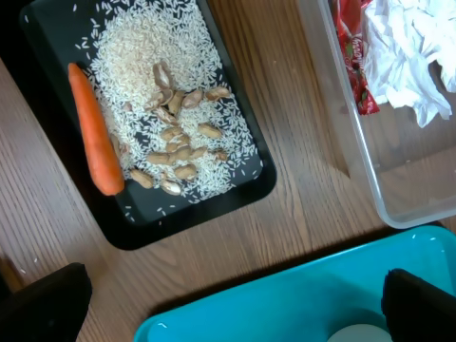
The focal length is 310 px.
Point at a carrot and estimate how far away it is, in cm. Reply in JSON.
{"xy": [104, 169], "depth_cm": 30.9}
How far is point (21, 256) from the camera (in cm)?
35.8
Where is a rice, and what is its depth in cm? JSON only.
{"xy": [155, 32], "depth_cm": 29.7}
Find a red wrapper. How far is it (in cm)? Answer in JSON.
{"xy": [349, 20], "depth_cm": 27.2}
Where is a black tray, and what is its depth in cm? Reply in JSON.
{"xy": [34, 66], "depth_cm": 29.9}
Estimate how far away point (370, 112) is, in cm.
28.1
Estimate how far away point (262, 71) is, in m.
0.316
